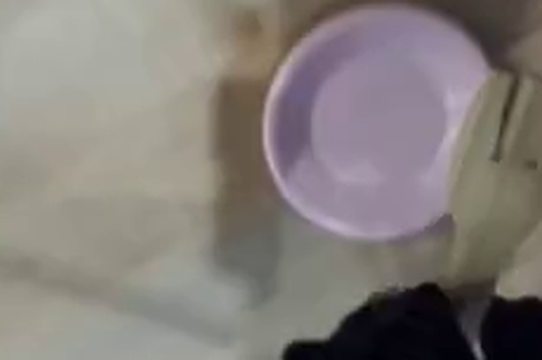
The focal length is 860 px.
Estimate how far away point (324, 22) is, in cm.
27.8
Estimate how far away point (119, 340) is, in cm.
31.2
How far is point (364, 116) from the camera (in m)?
0.285
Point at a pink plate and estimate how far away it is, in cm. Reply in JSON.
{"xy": [380, 78], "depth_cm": 28.2}
